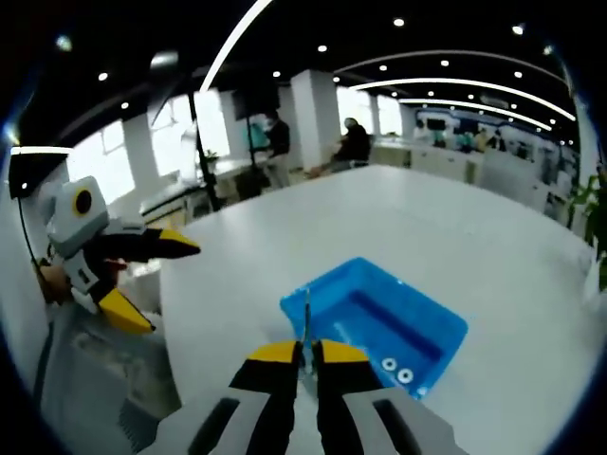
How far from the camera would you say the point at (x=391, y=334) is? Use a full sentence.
Along the camera's viewing axis, the point at (x=391, y=334) is 20 centimeters out.
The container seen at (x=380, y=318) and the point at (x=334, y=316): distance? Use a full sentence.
The real-world distance between the container seen at (x=380, y=318) and the point at (x=334, y=316) is approximately 6 centimeters.
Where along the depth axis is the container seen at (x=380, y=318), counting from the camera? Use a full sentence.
Along the camera's viewing axis, the container seen at (x=380, y=318) is 23 centimeters out.
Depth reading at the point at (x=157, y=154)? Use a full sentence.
The range from the camera to the point at (x=157, y=154) is 264 centimeters.
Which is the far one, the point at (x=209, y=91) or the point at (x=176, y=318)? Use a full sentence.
Ranking the point at (x=209, y=91) and the point at (x=176, y=318) by depth, the farther comes out as the point at (x=209, y=91).
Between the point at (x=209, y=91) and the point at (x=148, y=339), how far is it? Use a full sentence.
distance from the point at (x=148, y=339) to the point at (x=209, y=91) is roughly 419 centimeters
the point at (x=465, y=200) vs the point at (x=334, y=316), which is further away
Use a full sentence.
Measured from the camera, the farther of the point at (x=465, y=200) and the point at (x=334, y=316) is the point at (x=465, y=200).
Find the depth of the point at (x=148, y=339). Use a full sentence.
The point at (x=148, y=339) lies at roughly 19 centimeters from the camera.
